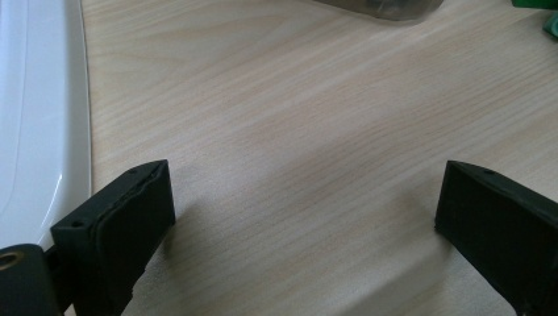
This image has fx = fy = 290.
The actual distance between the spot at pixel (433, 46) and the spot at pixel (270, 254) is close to 12 centimetres.
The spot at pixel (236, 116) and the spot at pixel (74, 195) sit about 6 centimetres from each other.
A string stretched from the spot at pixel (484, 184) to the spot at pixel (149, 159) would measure 11 centimetres.
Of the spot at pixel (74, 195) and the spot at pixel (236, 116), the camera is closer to the spot at pixel (74, 195).
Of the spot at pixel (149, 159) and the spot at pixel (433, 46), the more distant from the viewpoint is the spot at pixel (433, 46).
